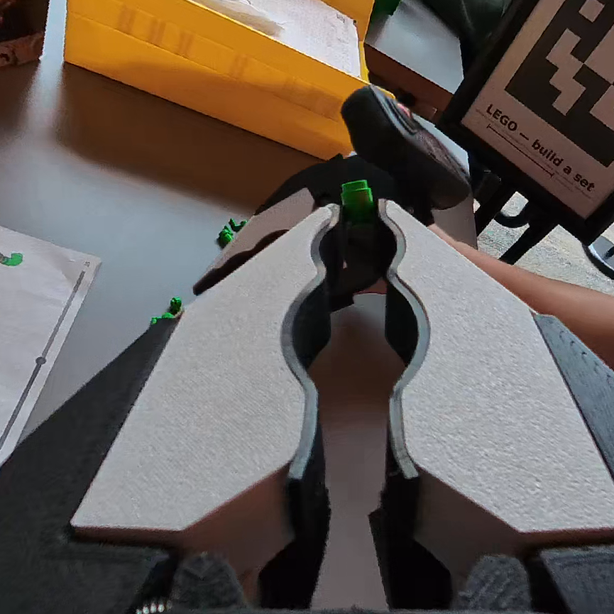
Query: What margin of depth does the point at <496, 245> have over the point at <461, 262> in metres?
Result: approx. 1.737 m
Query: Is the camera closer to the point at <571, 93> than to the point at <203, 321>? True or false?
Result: false
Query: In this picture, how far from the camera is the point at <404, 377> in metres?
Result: approx. 0.084 m
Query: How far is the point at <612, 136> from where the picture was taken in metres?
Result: approx. 0.590 m
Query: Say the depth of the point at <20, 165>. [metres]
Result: approx. 0.412 m
